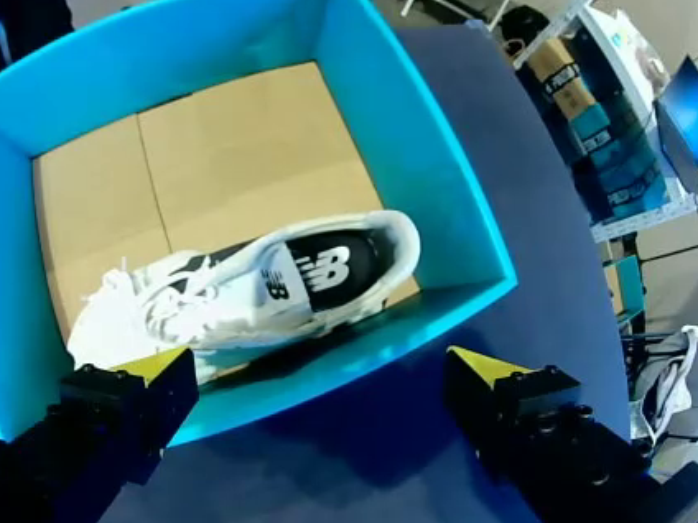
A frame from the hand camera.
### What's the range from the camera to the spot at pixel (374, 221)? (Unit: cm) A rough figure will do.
23 centimeters

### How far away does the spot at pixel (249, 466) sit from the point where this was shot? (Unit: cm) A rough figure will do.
28 centimeters

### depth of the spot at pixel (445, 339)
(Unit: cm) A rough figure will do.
35 centimeters

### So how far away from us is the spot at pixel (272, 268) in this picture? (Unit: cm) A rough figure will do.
22 centimeters

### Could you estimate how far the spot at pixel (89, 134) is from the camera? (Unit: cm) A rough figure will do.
27 centimeters

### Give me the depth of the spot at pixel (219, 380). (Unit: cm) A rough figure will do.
27 centimeters

